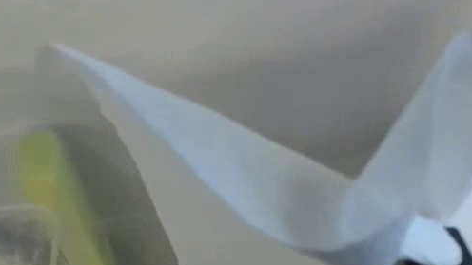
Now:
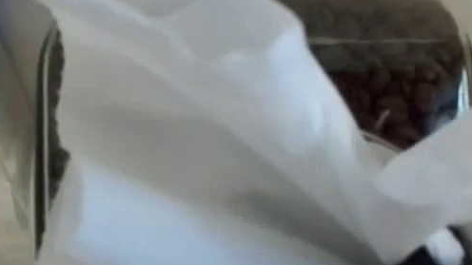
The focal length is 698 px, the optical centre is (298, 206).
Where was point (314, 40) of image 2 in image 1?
out of view
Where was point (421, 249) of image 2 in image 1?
moved
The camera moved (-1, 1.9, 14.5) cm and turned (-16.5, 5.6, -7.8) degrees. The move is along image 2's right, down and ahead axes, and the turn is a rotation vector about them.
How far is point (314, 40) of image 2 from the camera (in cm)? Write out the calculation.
In image 1: out of view, so can't triangulate
Depth ≈ 20.8 cm
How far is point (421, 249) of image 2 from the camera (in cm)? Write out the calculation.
In image 1: it moved, so can't triangulate
Depth ≈ 15.3 cm
